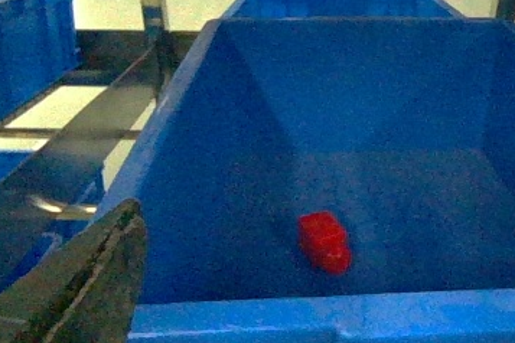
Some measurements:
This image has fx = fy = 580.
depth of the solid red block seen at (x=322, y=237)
That's 50.1 cm.
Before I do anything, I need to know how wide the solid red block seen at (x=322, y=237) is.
Approximately 4.3 cm.
